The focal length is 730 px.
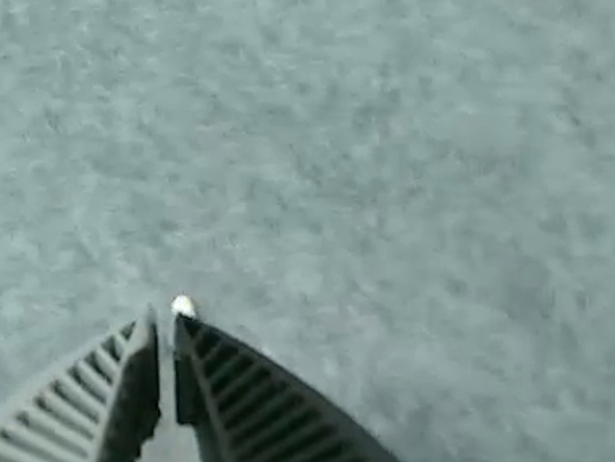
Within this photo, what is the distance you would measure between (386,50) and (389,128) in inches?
1.25

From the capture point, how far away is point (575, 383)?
0.227 m

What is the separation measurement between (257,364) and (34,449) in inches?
1.38

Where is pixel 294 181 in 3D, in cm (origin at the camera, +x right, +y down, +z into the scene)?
(-0.4, -1.7, 24.4)

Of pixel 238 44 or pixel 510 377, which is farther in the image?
pixel 238 44

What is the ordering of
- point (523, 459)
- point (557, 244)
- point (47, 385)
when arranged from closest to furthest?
point (47, 385), point (523, 459), point (557, 244)

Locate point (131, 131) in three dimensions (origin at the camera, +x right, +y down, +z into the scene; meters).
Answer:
(-0.061, -0.034, 0.247)

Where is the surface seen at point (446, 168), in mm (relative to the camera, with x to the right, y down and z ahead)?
(46, -21, 250)

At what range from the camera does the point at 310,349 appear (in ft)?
0.735

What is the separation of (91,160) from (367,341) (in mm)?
109

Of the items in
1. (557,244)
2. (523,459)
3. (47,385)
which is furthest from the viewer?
(557,244)

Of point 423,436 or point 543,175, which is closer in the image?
point 423,436

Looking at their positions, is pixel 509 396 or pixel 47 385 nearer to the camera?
pixel 47 385

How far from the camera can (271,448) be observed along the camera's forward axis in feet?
0.311

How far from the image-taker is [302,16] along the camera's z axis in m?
0.269

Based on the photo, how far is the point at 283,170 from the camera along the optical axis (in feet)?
0.806

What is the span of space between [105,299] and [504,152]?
0.462 ft

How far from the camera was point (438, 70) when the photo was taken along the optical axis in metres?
0.264

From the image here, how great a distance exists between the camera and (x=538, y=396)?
224 millimetres

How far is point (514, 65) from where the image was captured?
267mm

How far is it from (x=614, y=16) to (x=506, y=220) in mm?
95

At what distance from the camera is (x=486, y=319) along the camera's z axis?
23.2 cm

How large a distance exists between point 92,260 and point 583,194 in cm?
16.1
